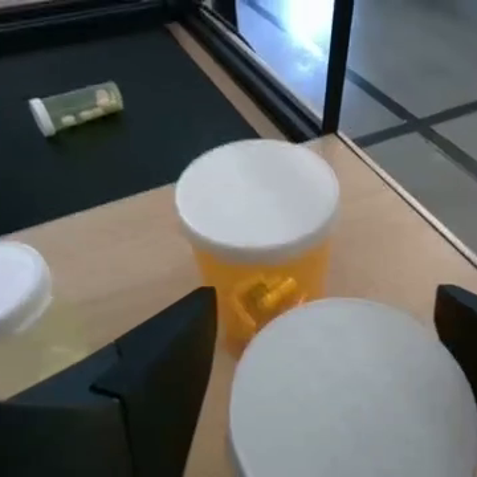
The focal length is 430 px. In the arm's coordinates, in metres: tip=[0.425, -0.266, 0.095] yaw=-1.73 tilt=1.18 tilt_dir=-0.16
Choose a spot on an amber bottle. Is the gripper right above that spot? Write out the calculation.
Amber bottle: at (259, 233)
Spot straight below the gripper: (317, 458)
Gap right in the image ≈ -0.020 m
Gap up in the image ≈ 0.011 m
Image right, in the arm's axes = (cos(yaw), sin(yaw)) = (cos(-1.73), sin(-1.73)) = (-0.159, -0.987)
Image up, in the arm's axes = (-sin(yaw), cos(yaw)) = (0.987, -0.159)
Move = gap right · image right + gap up · image up = -0.020 · (-0.159, -0.987) + 0.011 · (0.987, -0.159) = (0.014, 0.018) m
New position = tip + move = (0.425, -0.266) + (0.014, 0.018) = (0.439, -0.248) m
Length of the move = √(0.014² + 0.018²) = 0.023 m
Lined up (within 0.02 m)? 0.023 ≥ 0.02, so no
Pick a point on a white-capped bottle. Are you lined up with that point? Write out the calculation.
White-capped bottle: at (353, 384)
Spot straight below the gripper: (317, 458)
Gap right in the image ≈ -0.001 m
Gap up in the image ≈ -0.027 m, after correcting for the viewing angle (in raw pixels, the point is above the landing spot)
Image right, in the arm's axes = (cos(yaw), sin(yaw)) = (cos(-1.73), sin(-1.73)) = (-0.159, -0.987)
Image up, in the arm's axes = (-sin(yaw), cos(yaw)) = (0.987, -0.159)
Move = gap right · image right + gap up · image up = -0.001 · (-0.159, -0.987) + (-0.027) · (0.987, -0.159) = (-0.026, 0.005) m
New position = tip + move = (0.425, -0.266) + (-0.026, 0.005) = (0.399, -0.261) m
Length of the move = √((-0.026)² + 0.005²) = 0.026 m
Lined up (within 0.02 m)? 0.026 ≥ 0.02, so no
